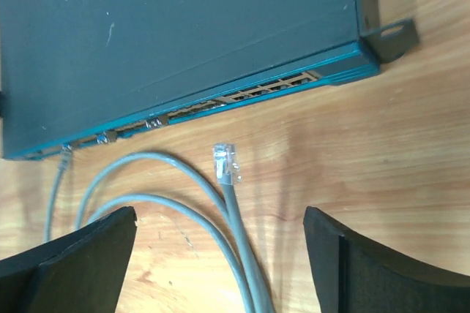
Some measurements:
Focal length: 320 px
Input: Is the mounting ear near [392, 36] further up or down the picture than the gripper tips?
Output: up
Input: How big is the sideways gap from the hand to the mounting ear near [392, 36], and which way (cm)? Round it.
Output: right 8
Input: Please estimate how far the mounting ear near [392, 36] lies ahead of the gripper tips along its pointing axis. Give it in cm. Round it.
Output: 5
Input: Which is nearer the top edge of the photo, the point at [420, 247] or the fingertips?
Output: the fingertips
